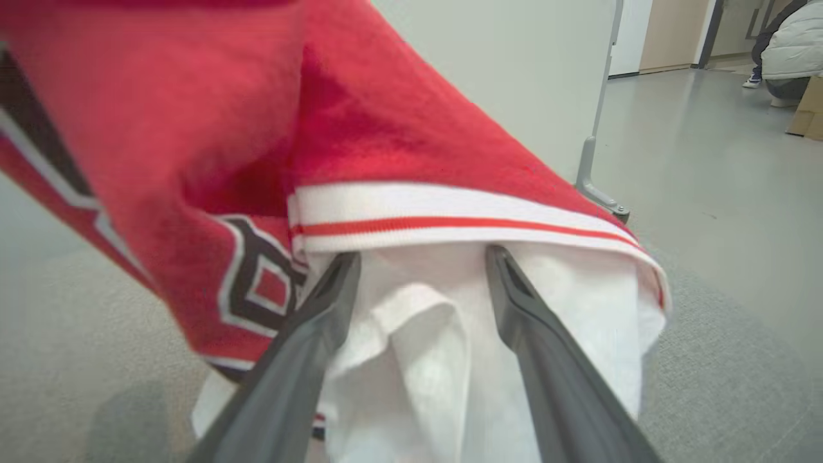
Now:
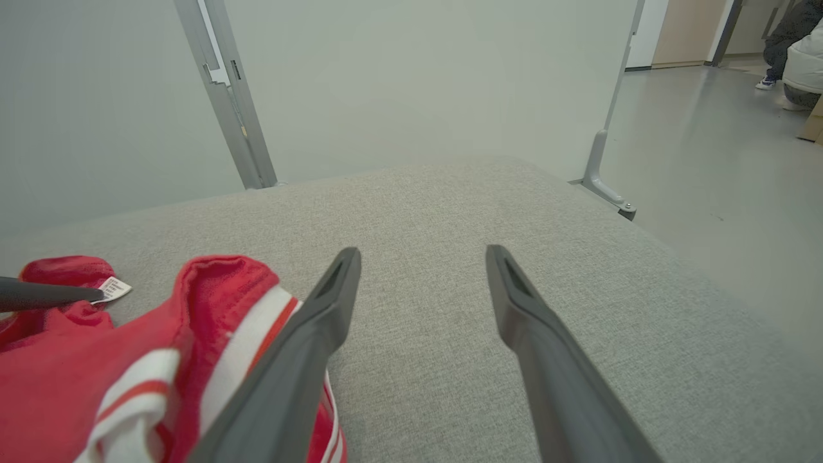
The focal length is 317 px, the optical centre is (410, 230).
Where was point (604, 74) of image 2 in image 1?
[588, 84]
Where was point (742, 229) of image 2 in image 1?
[736, 225]
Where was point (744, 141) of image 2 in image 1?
[733, 139]
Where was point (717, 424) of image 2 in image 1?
[692, 400]
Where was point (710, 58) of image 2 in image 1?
[696, 60]
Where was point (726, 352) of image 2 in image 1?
[702, 335]
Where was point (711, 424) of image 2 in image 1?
[687, 400]
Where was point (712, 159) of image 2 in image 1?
[702, 158]
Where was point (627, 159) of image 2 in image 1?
[619, 163]
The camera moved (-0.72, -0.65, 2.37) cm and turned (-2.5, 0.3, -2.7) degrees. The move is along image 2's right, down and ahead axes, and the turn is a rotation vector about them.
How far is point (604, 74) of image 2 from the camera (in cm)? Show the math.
Match in image 1: (588, 84)
Lens distortion: small
Without the rotation = (588, 84) rotated by (2.5, -0.3, 2.7) degrees = (597, 76)
Shift in x = 597 - 604 = -7 px, too small to triangulate
Depth by eye: about 86.9 cm
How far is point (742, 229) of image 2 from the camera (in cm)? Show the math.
Match in image 1: (736, 225)
Lens distortion: too large to triangulate
Depth by eye: about 94.4 cm
